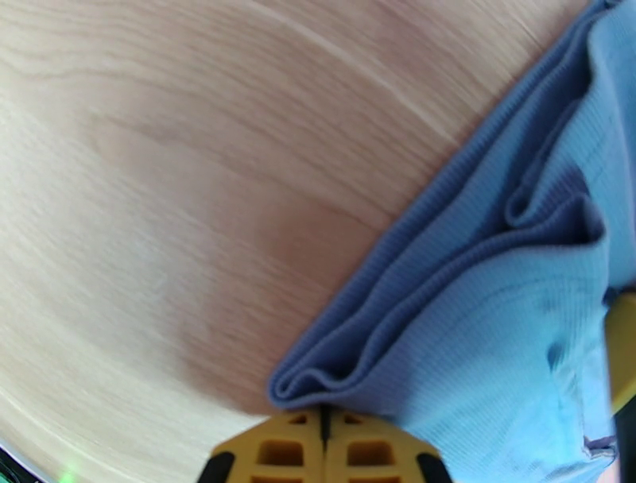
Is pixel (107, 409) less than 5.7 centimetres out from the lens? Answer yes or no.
No
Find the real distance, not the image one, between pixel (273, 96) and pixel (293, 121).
~0.7 centimetres
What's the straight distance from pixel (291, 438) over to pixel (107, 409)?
~7.4 centimetres
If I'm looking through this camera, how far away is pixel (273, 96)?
~6.2 centimetres
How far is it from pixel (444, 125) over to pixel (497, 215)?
~2.5 centimetres
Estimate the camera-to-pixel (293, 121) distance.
~6.4 centimetres
